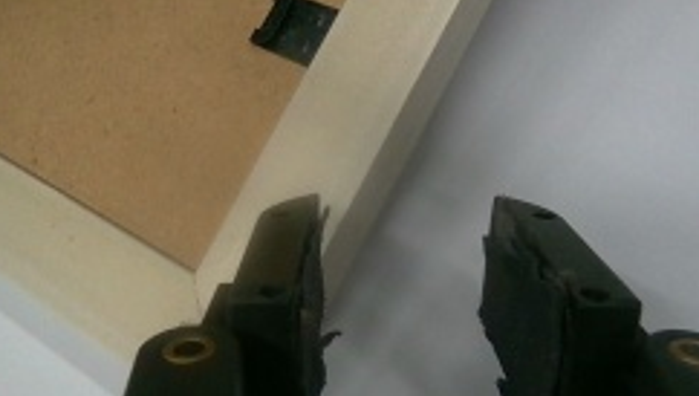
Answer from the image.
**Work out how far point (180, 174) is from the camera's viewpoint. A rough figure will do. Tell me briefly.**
The camera is 14 cm from point (180, 174).

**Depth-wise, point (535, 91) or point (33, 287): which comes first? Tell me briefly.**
Point (33, 287) is in front.

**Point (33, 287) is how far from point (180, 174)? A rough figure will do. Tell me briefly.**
roughly 4 cm

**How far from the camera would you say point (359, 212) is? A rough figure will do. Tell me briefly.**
I'd estimate 12 cm.

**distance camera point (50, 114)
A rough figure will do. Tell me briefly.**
16 cm from the camera.

